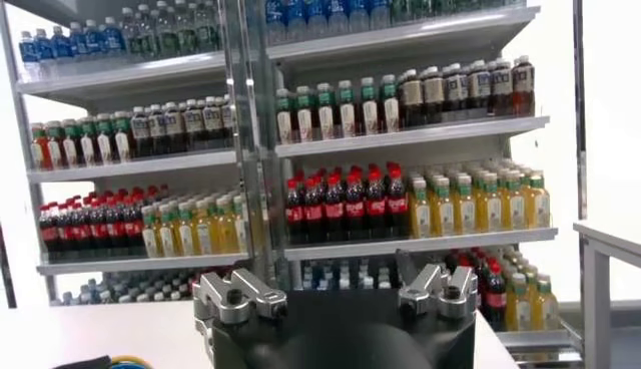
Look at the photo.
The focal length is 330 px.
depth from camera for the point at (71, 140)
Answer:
1.275 m
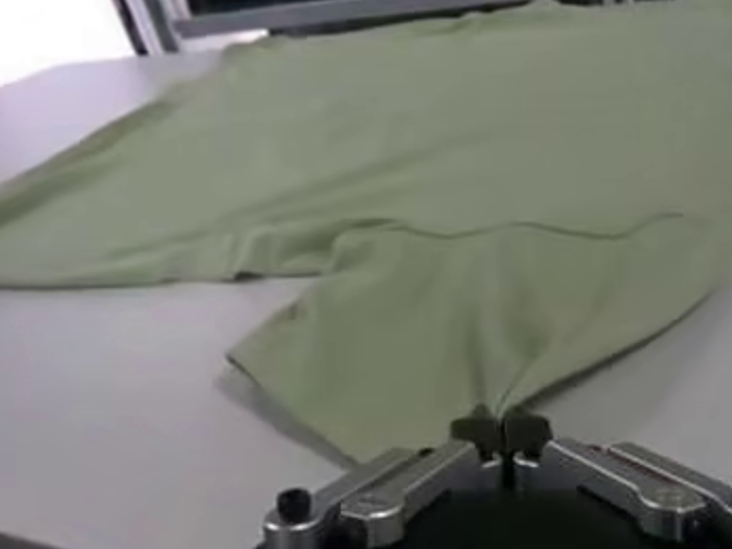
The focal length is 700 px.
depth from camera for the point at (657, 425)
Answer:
0.220 m
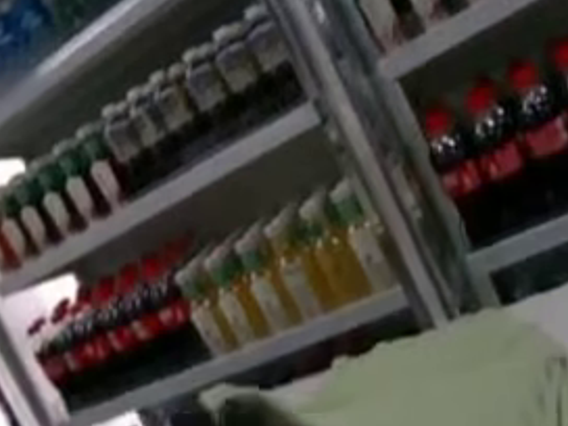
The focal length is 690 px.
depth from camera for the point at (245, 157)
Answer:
1.310 m
